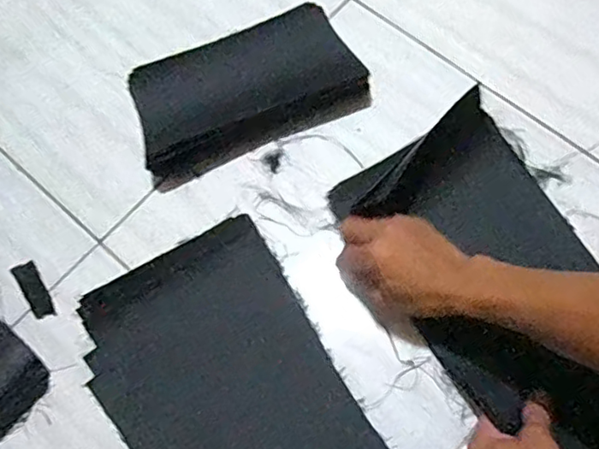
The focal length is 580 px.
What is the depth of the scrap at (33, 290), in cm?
59.3
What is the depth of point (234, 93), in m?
0.611
